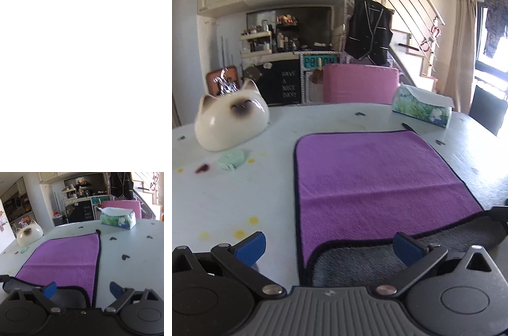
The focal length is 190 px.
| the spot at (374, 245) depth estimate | 186 mm |
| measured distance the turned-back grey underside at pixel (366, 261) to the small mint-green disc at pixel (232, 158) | 278 mm |
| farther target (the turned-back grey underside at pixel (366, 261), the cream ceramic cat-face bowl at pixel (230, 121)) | The cream ceramic cat-face bowl |
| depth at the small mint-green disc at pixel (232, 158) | 305 mm |
